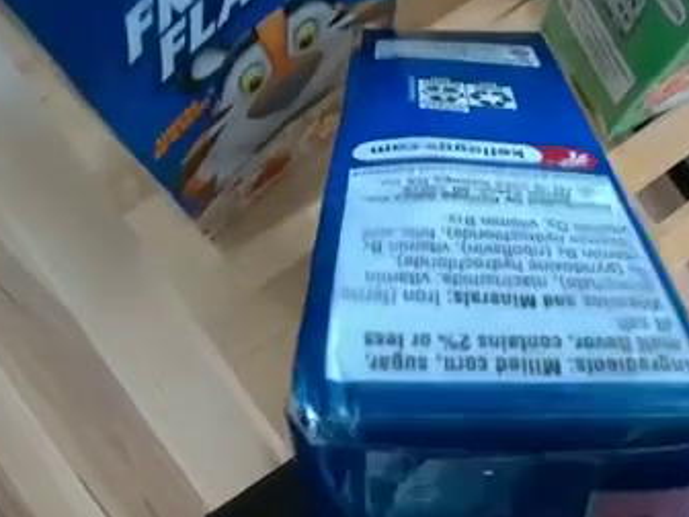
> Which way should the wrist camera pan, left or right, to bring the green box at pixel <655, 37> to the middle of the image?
Right.
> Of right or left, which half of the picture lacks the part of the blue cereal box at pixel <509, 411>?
Left.
